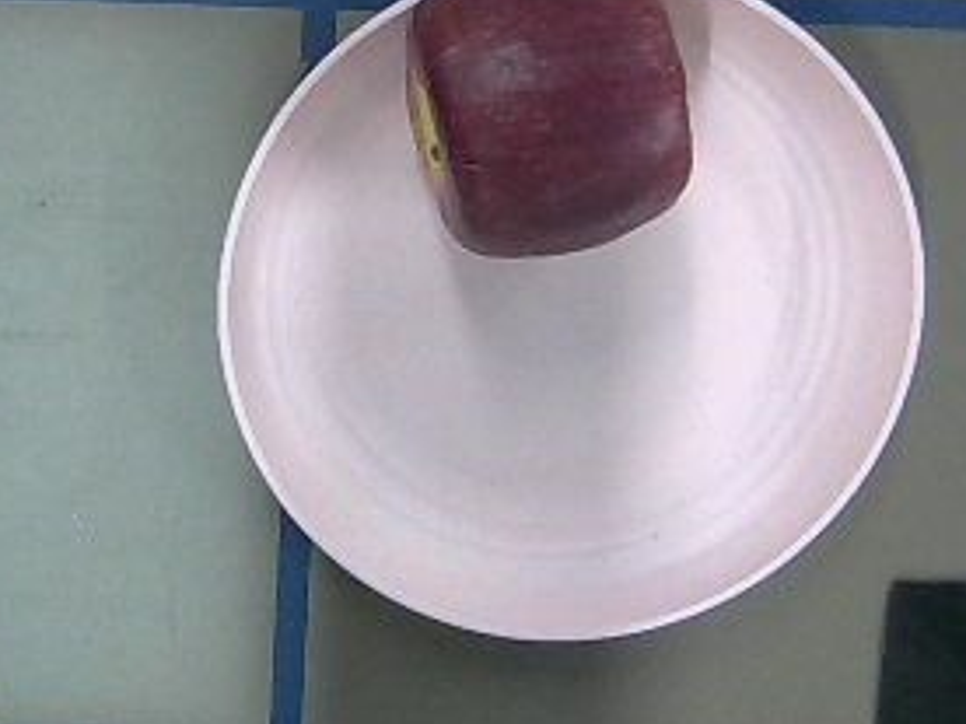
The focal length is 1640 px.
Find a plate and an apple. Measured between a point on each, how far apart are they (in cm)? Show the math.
Plate: pixel (568, 445), depth ≈ 49.0 cm
Apple: pixel (544, 61), depth ≈ 39.5 cm
Offset in the image plane ≈ 10.8 cm
Depth offset = 49.0 − 39.5 = 9.5 cm
Distance = √(offset in the image plane² + depth offset²) = √(10.8² + 9.5²) = 14.4 cm
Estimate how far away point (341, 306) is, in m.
0.480
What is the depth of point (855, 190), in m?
0.462
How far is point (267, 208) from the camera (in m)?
0.460
